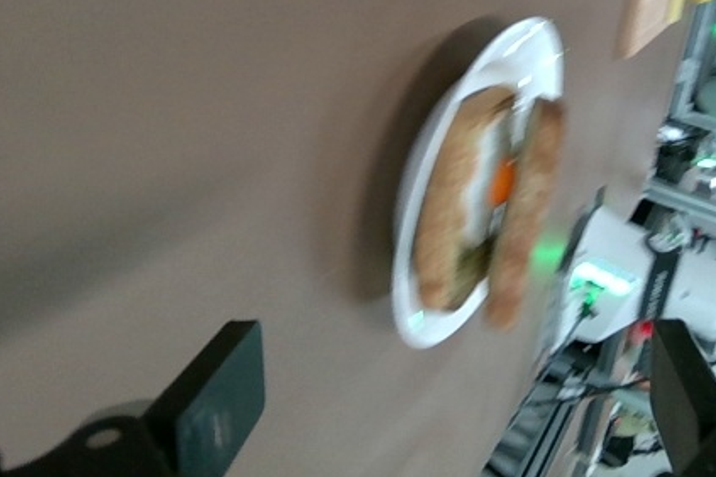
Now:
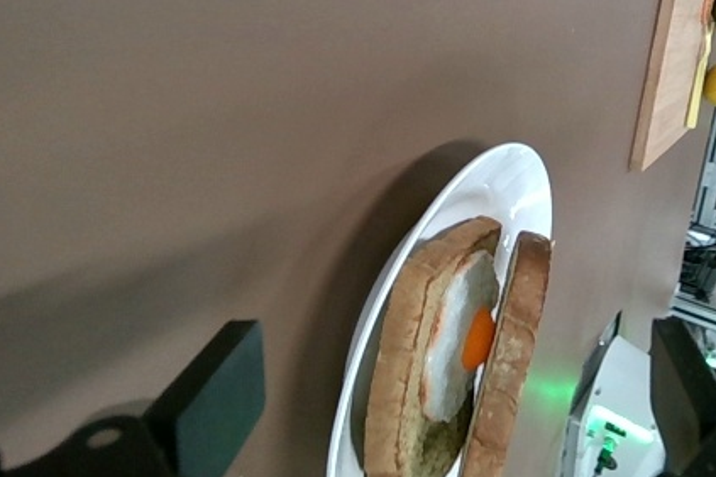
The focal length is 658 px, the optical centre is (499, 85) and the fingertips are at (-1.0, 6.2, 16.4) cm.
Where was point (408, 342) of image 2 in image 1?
[451, 177]
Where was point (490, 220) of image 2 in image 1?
[505, 89]
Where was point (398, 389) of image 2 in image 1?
[443, 215]
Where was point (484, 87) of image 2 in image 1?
out of view
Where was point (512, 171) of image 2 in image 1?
[530, 44]
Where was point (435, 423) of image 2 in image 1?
[469, 246]
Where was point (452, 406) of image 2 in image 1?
[482, 233]
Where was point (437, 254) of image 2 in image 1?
[471, 110]
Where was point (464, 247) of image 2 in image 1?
[490, 107]
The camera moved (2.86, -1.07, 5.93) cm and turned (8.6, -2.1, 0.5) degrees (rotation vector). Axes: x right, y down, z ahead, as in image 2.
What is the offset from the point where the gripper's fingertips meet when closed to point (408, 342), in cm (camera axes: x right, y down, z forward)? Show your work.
Same point in image 1: (451, 177)
Lens distortion: small
With the camera's turn undone = (451, 177) rotated by (-8.6, 2.1, -0.5) degrees = (475, 281)
Disparity in x = 475 − 408 = 67 px
Pixels from centre = 475 − 499 = -24 px
Depth = (focal length × move right − pixels from centre × move ahead) ÷ disparity = (658 × 2.86 − (-24) × 5.93) ÷ 67 = (1881.88 − (-142.32)) ÷ 67 = 2024.2 ÷ 67 = 30.2 cm
Right of the camera = (x − centre x) × depth ÷ focal length = (408 − 499) × 30.2 ÷ 658 = -4.2 cm
Down from the camera = (y − centre y) × depth ÷ focal length = (342 − 85) × 30.2 ÷ 658 = 11.8 cm
From the fingertips = (right, down, depth) − fingertips = (-4.2, 11.8, 30.2) − (-1.0, 6.2, 16.4) = (-3.2, 5.6, 13.8) cm
Would the fingertips close on that exact spot? no
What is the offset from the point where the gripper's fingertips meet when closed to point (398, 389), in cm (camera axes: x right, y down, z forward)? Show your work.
Same point in image 1: (443, 215)
Lens distortion: small
With the camera's turn undone = (443, 215) rotated by (-8.6, 2.1, -0.5) degrees = (467, 322)
Disparity in x = 467 − 398 = 69 px
Pixels from centre = 467 − 499 = -32 px
Depth = (focal length × move right − pixels from centre × move ahead) ÷ disparity = (658 × 2.86 − (-32) × 5.93) ÷ 69 = (1881.88 − (-189.76)) ÷ 69 = 2071.64 ÷ 69 = 30.0 cm
Right of the camera ≈ -4.7 cm
Down from the camera ≈ 14.0 cm
From the fingertips = (right, down, depth) − fingertips = (-4.7, 14.0, 30.0) − (-1.0, 6.2, 16.4) = (-3.7, 7.8, 13.6) cm
Would the fingertips close on that exact spot? no
